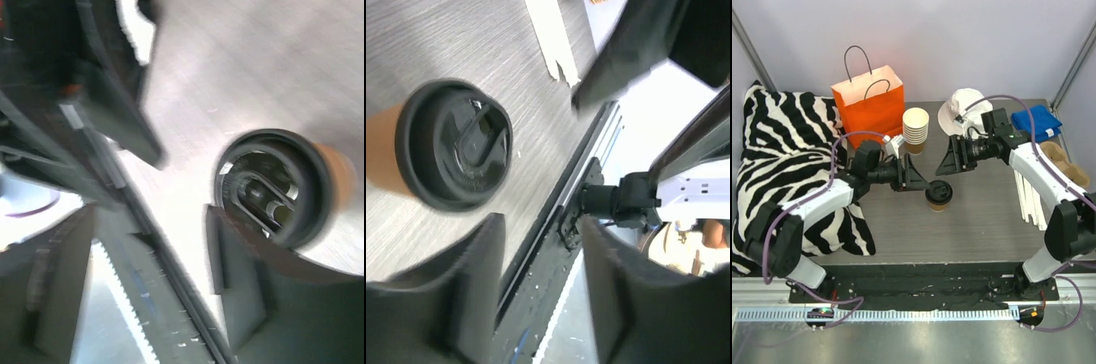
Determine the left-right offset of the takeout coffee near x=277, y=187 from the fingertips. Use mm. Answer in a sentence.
In the left-right direction, the takeout coffee near x=277, y=187 is displaced from the claw by 79 millimetres to the right.
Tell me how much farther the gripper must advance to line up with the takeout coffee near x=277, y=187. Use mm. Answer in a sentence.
The gripper's remaining advance to be level with the takeout coffee near x=277, y=187 is 40 millimetres.
